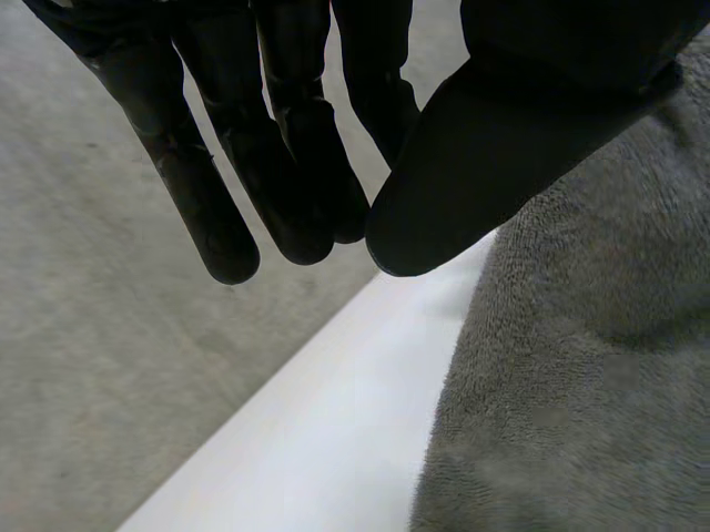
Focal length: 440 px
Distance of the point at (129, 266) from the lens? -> ~0.608 m
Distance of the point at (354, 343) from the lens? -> ~0.604 m
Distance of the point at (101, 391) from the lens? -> ~0.572 m
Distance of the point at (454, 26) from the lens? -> ~1.025 m
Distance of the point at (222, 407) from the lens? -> ~0.653 m
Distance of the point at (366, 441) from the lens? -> ~0.388 m
